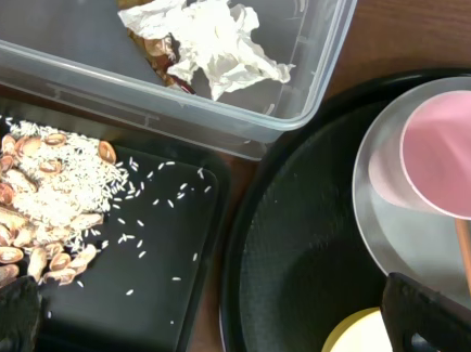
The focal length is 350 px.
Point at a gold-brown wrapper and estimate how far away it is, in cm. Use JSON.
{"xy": [156, 50], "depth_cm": 28.6}
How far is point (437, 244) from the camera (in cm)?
28.2
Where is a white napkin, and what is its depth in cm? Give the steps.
Pixel: (209, 27)
Endpoints: (172, 74), (245, 8)
Size in pixels = sqrt((245 - 172)^2 + (74 - 8)^2) = 98 px
Actual size ≈ 7.9 cm
Depth = focal length * actual size / size in pixels = 350 * 7.9 / 98 = 28.2 cm
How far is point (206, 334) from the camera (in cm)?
28.1
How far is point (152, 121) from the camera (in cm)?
30.6
